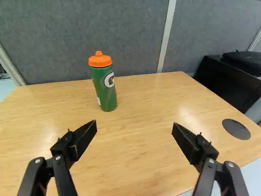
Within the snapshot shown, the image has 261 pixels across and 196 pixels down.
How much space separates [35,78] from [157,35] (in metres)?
0.745

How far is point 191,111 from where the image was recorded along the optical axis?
0.409 metres

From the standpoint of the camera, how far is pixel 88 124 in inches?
6.33

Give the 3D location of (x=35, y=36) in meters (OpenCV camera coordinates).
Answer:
(-0.462, -0.305, 0.436)

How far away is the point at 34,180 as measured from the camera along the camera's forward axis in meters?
0.080

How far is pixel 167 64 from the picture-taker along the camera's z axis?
0.703 m

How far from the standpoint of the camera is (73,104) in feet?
1.414

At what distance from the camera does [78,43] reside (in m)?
0.498

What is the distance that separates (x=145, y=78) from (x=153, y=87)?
11.6cm

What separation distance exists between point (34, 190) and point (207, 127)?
17.56 inches

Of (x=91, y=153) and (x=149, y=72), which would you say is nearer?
(x=91, y=153)

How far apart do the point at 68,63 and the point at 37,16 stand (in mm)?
216

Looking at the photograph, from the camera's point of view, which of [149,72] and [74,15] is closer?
[74,15]

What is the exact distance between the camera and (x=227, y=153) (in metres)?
0.282

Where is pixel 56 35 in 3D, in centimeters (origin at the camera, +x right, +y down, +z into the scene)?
(-37.4, -31.7, 45.5)

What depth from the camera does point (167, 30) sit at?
0.559 metres

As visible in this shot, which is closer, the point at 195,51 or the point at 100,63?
the point at 100,63
